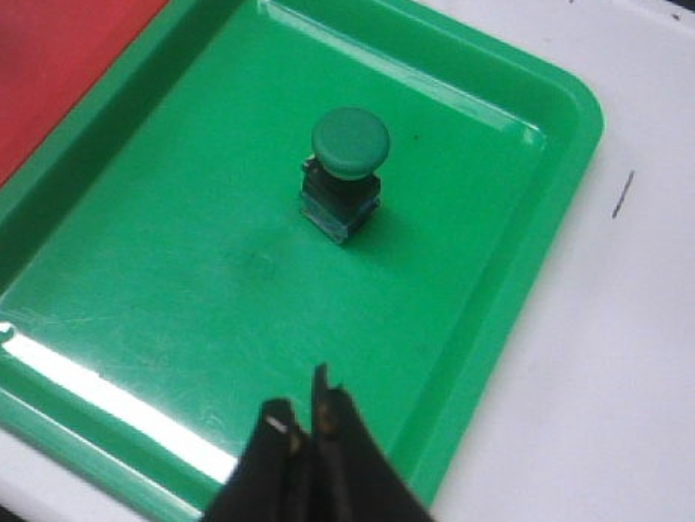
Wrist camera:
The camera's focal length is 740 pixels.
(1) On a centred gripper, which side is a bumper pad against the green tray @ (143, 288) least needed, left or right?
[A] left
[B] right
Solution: [B]
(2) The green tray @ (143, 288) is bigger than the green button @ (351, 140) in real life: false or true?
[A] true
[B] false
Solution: [A]
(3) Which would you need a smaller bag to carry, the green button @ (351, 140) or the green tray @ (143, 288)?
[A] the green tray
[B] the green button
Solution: [B]
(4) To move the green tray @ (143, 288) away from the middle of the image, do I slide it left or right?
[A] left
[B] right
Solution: [A]
